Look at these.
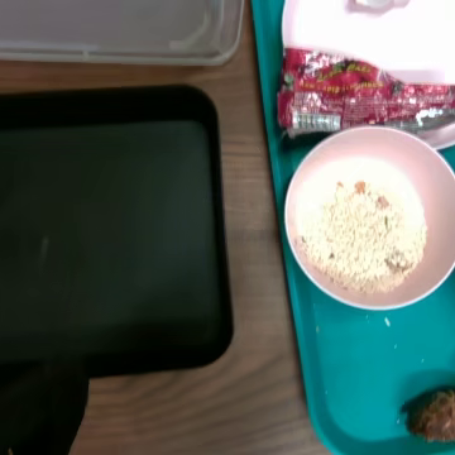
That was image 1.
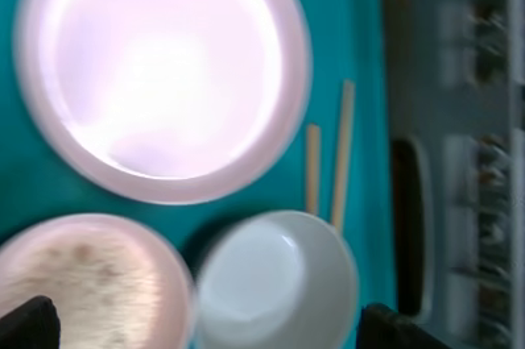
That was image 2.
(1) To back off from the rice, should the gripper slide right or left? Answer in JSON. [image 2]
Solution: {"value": "right"}
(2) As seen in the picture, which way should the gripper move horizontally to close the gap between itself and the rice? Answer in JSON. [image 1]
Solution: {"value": "right"}
